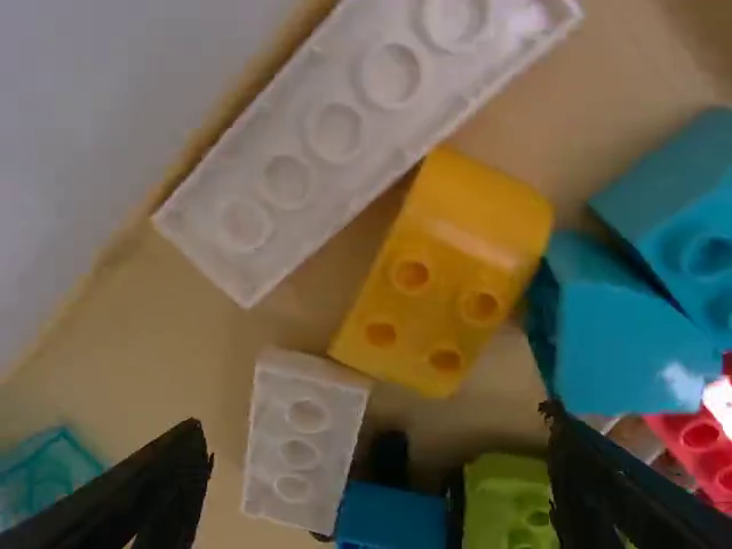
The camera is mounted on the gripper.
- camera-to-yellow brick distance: 9.7cm
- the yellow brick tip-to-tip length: 5.6cm
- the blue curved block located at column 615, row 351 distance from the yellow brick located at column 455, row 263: 3.6cm
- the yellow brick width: 3.1cm
